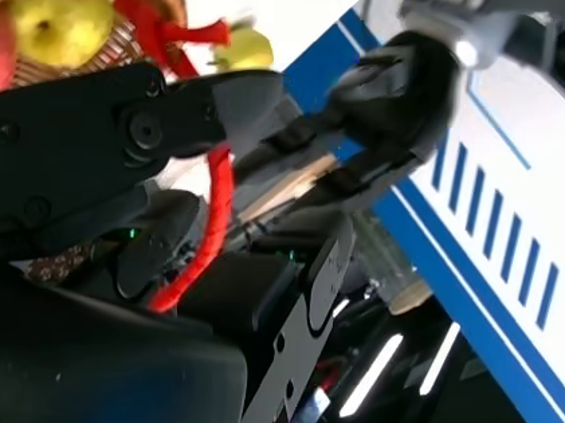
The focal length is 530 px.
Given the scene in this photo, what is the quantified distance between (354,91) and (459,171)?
0.511 metres

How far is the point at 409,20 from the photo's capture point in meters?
0.376

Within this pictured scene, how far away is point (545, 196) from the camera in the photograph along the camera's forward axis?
78.0cm

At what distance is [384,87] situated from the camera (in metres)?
0.372

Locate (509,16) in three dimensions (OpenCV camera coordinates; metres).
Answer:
(0.147, -0.126, 0.345)

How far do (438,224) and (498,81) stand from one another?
0.832ft

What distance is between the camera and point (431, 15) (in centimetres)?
36.2

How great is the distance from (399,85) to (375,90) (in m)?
0.017

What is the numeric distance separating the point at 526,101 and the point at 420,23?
44.5 centimetres

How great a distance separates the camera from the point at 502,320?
0.899 m

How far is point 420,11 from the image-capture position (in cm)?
36.8

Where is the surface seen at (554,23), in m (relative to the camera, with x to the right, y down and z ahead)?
(0.153, -0.106, 0.300)

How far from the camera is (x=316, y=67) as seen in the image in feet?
3.075

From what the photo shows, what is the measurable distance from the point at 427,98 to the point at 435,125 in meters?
0.019

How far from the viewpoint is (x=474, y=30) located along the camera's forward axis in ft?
1.145

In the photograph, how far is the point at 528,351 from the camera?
89.1 cm

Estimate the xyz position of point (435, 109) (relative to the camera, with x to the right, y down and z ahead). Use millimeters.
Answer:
(103, -69, 361)

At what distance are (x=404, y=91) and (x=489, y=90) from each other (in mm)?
456
